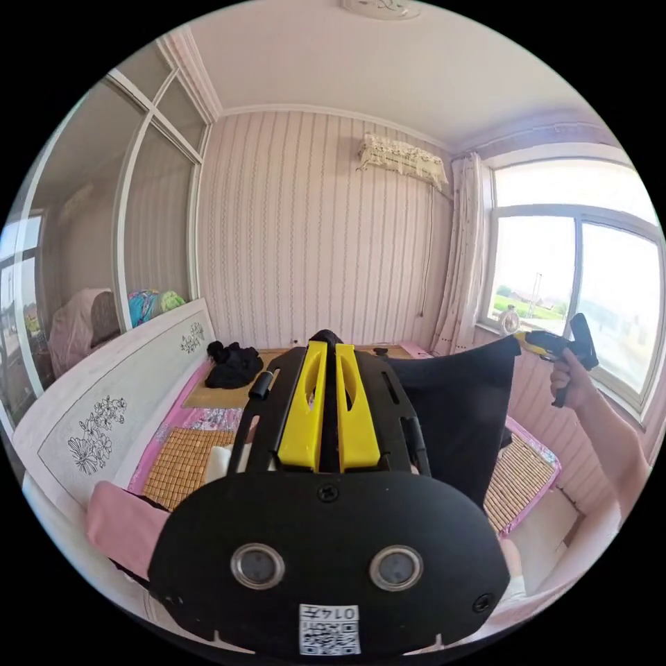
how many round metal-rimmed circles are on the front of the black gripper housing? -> There are two, side by side.
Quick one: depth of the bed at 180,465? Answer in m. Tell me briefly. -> Around 0.71 m.
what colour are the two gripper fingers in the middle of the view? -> Bright yellow.
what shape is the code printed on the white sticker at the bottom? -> The code is square.
